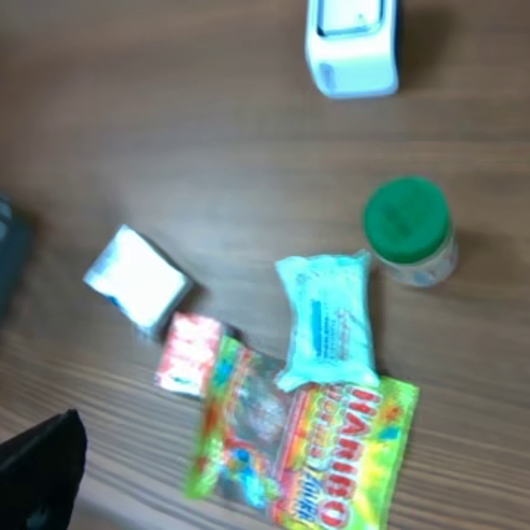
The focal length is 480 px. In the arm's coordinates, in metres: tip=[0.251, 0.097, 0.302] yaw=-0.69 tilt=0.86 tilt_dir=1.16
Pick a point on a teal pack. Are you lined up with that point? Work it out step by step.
Teal pack: pixel (323, 278)
Where the gripper would land if lowered straight down: (438, 453)
Offset right in the picture ≈ -0.088 m
Offset up in the picture ≈ 0.147 m
Picture right, in the arm's axes = (cos(yaw), sin(yaw)) = (cos(-0.69), sin(-0.69)) = (0.771, -0.637)
Picture up, in the arm's axes = (-sin(yaw), cos(yaw)) = (0.637, 0.771)
Move = offset right × picture right + offset up × picture up = -0.088 × (0.771, -0.637) + 0.147 × (0.637, 0.771) = (0.026, 0.169) m
New position = tip + move = (0.251, 0.097) + (0.026, 0.169) = (0.277, 0.266) m
Distance to move = √(0.026² + 0.169²) = 0.171 m
Lined up (within 0.02 m)? 0.171 ≥ 0.02, so no
